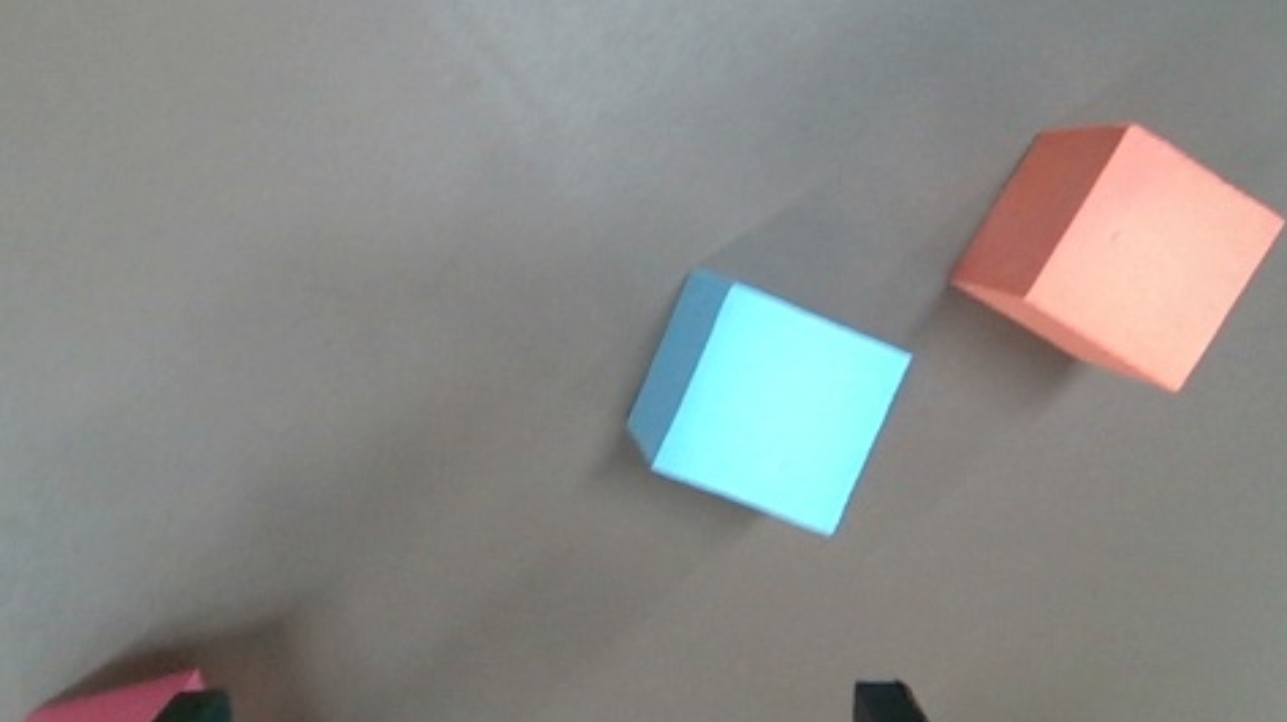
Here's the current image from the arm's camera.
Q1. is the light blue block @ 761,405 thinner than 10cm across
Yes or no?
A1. Yes

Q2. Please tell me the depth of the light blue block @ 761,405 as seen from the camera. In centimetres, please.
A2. It's roughly 31.2cm from the lens.

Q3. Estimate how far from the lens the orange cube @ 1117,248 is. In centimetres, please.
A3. Approximately 31.6cm.

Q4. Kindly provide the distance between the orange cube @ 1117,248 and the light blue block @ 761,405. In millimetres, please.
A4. Roughly 118mm.

